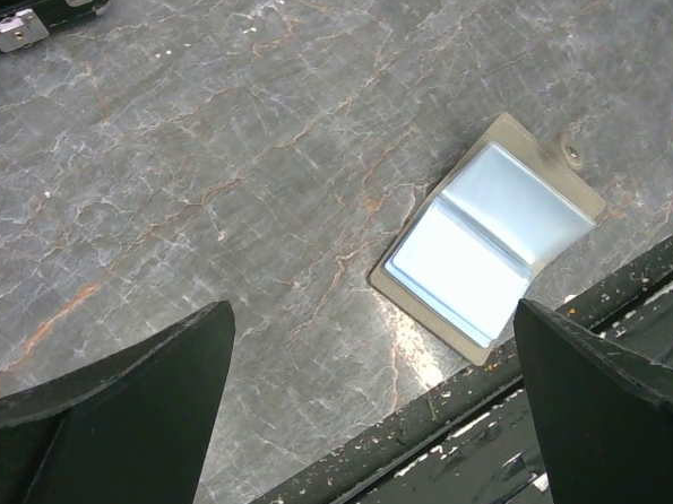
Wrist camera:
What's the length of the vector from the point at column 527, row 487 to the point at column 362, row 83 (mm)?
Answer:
roughly 319 mm
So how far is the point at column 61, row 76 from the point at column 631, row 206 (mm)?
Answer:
roughly 434 mm
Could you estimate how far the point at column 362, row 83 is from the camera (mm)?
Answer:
roughly 363 mm
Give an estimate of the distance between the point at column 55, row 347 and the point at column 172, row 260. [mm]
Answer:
roughly 83 mm
